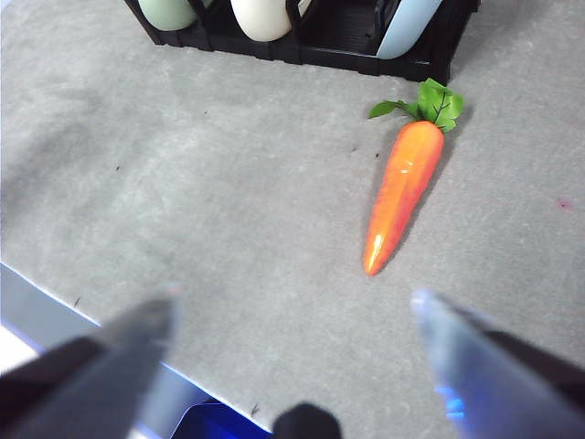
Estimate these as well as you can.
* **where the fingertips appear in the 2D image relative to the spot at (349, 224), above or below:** Below
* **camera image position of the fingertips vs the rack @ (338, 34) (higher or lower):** Lower
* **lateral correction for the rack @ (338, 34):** Right
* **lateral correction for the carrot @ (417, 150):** Right
